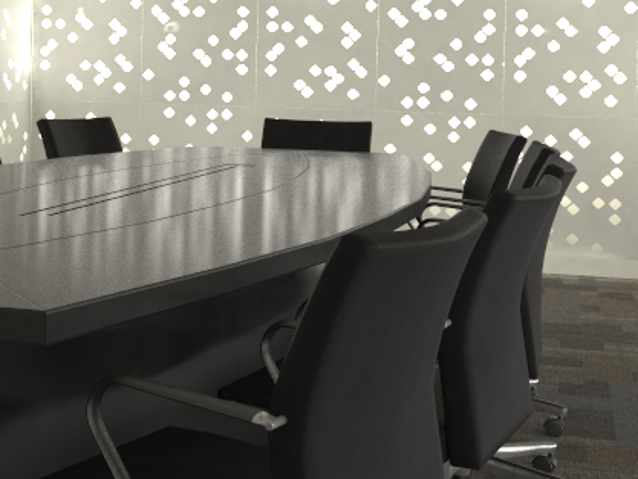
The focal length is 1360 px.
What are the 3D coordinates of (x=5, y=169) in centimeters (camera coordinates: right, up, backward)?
(-83, 18, -355)

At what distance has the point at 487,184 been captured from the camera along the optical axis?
4.44 meters

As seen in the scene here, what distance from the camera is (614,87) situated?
20.9ft

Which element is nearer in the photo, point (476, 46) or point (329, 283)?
point (329, 283)

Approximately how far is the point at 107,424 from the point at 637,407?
218 centimetres

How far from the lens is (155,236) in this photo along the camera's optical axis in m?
2.23

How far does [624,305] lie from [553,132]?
99 centimetres

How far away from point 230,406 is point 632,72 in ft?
16.8

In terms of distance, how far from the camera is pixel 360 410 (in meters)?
1.63

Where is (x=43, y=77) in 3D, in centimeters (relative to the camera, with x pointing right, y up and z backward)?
(-142, 83, -686)

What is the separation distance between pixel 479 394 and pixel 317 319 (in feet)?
2.56

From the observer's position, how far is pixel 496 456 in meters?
3.10

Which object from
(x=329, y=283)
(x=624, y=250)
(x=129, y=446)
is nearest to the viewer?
(x=329, y=283)

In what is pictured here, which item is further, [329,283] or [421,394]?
[421,394]

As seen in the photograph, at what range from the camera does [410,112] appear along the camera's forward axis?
21.6ft

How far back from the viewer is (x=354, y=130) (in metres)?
5.12

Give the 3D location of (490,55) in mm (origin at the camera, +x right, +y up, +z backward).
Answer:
(804, 868, -6455)

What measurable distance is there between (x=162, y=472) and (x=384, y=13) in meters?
4.90

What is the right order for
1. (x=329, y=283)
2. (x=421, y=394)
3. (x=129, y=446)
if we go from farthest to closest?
1. (x=129, y=446)
2. (x=421, y=394)
3. (x=329, y=283)

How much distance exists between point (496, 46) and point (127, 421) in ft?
14.6

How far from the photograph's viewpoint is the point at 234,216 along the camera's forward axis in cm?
257

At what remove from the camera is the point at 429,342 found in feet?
5.88
